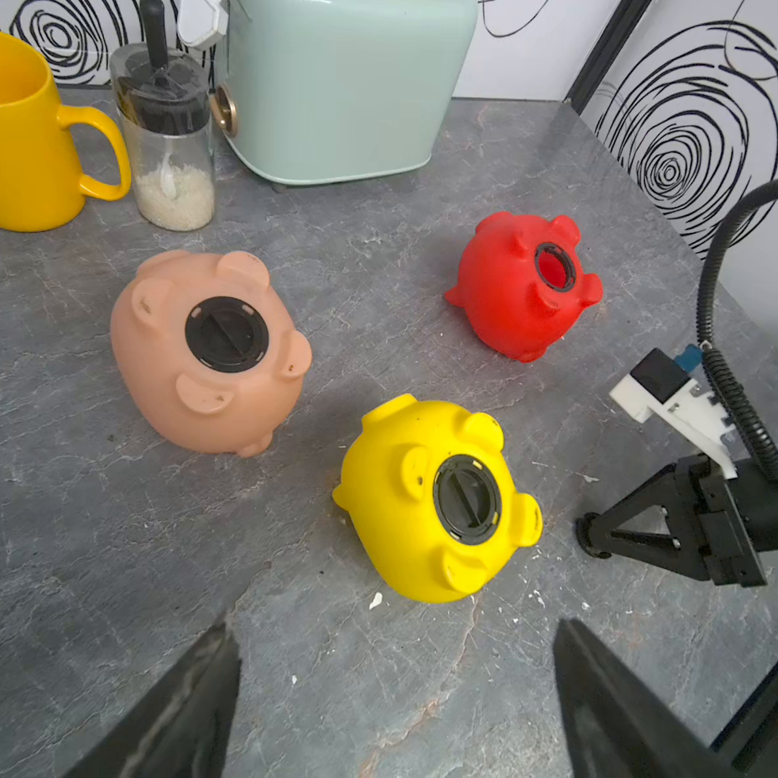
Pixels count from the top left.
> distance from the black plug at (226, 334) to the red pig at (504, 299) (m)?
0.222 m
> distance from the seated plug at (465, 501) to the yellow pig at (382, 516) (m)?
0.047 m
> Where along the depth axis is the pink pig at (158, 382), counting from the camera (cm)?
23.1 cm
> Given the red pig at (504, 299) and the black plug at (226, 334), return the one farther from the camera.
the red pig
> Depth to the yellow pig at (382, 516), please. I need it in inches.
9.3 in
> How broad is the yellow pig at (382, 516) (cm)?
9.6 cm
